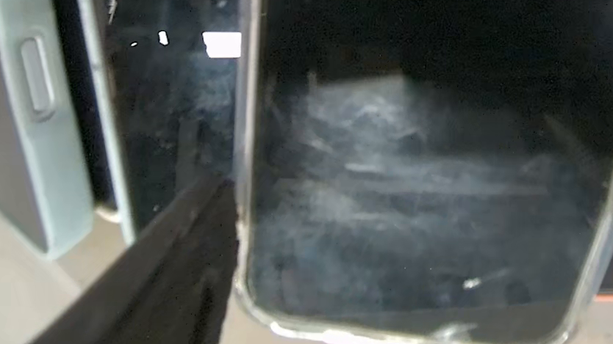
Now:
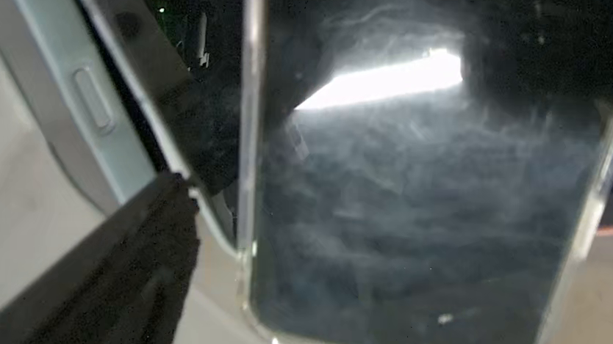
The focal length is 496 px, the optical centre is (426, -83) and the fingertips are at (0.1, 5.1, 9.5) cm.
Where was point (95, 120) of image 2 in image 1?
[32, 102]
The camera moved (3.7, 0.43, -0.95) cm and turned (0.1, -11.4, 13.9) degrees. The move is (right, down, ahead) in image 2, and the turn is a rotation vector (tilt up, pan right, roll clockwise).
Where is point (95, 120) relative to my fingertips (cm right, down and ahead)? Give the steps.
In image 1: (32, 102)
Lens distortion: small
Without the rotation = (32, 102) rotated by (-0.1, 11.4, -13.9) degrees = (219, 150)
Disparity in x = 219 − 95 = 124 px
Pixels from centre = 219 − 426 = -207 px
Depth = (focal length × move right − pixels from centre × move ahead) / disparity = (496 × 3.7 − (-207) × (-0.95)) / 124 = (1835.2 − 196.65) / 124 = 1638.55 / 124 = 13.2 cm
Right of the camera ≈ -8.8 cm
Down from the camera ≈ 5.1 cm
Offset = (right, down, depth) − fingertips = (-8.8, 5.1, 13.2) − (0.1, 5.1, 9.5) = (-8.9, 0.0, 3.7) cm
Between the fingers? no
